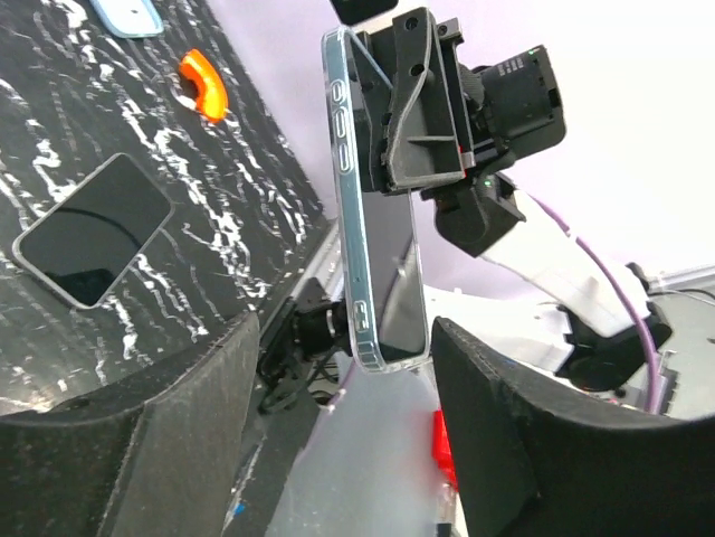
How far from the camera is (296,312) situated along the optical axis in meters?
0.564

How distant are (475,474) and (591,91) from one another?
64.2 centimetres

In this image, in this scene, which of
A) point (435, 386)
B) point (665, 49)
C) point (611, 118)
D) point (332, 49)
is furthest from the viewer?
point (435, 386)

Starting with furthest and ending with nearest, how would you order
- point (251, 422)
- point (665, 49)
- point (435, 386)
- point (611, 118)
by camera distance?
point (435, 386) → point (611, 118) → point (665, 49) → point (251, 422)

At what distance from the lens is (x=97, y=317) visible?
13.50 inches

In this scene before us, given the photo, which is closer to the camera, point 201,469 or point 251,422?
point 201,469

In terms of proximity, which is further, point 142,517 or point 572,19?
point 572,19

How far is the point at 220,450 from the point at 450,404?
6.4 centimetres

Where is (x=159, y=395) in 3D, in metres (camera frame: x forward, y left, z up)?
(0.079, 0.035, -0.022)

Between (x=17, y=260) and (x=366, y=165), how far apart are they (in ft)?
0.867

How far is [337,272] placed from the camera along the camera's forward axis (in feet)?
2.361

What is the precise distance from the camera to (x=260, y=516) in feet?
1.392

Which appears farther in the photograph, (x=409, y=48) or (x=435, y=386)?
(x=435, y=386)

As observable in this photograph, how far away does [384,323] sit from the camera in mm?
179

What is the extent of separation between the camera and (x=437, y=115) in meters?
0.254

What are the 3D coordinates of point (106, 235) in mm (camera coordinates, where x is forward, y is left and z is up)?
(366, 205, 31)

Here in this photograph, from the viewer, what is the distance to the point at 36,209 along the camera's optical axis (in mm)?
326

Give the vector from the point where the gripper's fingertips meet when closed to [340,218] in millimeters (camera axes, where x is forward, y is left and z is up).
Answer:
(23, 2, 39)

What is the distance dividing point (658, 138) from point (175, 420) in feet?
2.390

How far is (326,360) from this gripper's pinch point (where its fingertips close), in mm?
454

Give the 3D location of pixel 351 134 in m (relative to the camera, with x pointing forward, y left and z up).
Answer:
(0.173, -0.001, 0.054)

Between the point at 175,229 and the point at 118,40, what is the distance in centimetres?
20.8

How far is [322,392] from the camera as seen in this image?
1.895 feet

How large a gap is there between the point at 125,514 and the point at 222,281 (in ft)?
1.398

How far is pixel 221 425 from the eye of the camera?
11.0cm

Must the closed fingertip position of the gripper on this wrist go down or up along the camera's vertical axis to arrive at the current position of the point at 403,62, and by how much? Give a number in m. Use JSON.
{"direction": "up", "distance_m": 0.136}

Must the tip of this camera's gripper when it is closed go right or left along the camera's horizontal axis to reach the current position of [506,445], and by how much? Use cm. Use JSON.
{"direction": "right", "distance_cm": 3.2}
